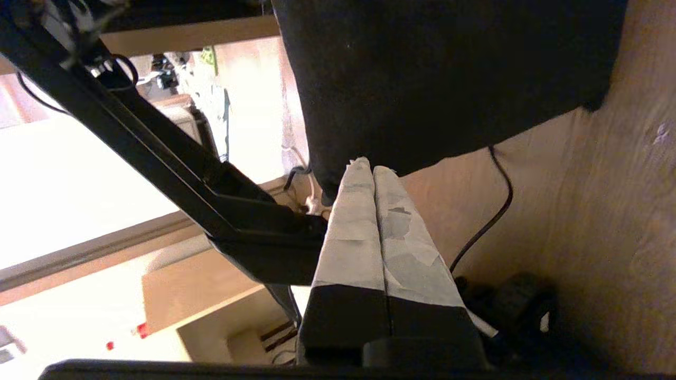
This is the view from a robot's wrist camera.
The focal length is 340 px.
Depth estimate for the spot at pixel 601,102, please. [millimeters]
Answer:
467 mm
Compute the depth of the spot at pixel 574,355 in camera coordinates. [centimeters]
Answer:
56.9 cm
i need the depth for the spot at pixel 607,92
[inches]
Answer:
18.0 in
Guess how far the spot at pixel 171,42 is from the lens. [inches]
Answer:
25.4 in
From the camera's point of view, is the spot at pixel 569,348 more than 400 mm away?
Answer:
Yes
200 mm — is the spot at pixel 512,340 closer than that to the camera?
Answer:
No
